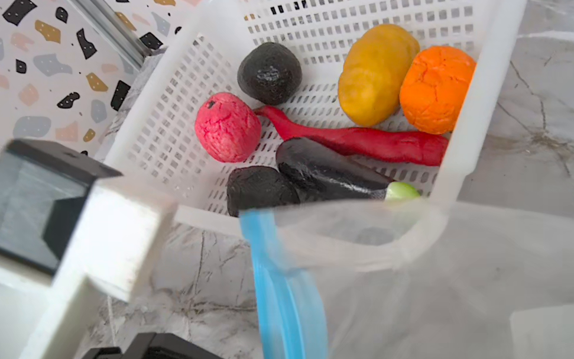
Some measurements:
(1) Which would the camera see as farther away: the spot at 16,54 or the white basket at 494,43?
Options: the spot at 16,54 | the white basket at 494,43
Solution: the spot at 16,54
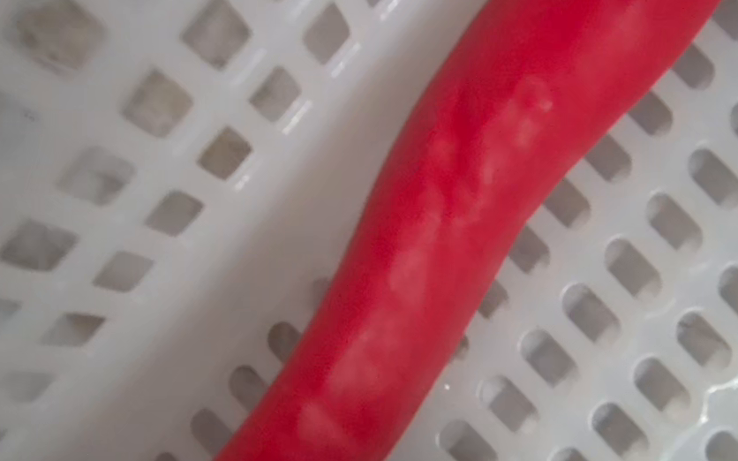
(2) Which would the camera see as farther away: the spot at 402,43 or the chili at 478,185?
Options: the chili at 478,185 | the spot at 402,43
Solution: the spot at 402,43
